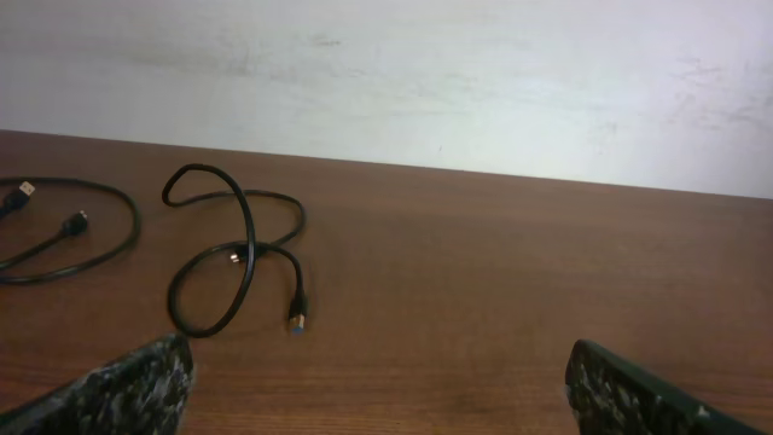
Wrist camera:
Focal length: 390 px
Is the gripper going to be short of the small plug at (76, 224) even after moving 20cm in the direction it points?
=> yes
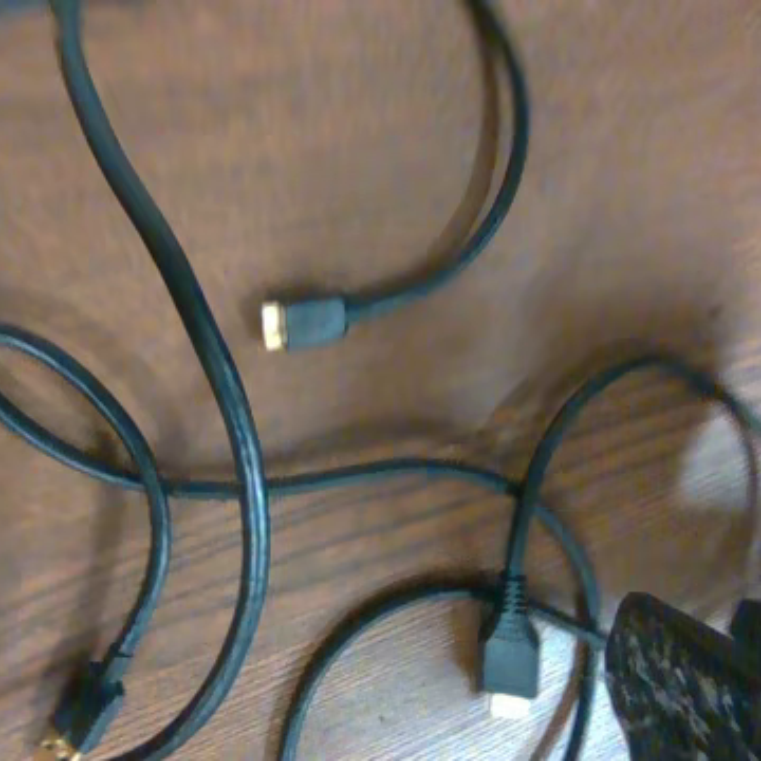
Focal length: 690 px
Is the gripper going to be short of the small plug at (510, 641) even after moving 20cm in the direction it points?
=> no
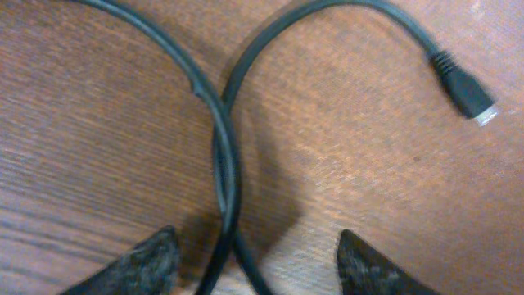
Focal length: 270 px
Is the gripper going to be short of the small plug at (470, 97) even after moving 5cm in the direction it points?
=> yes
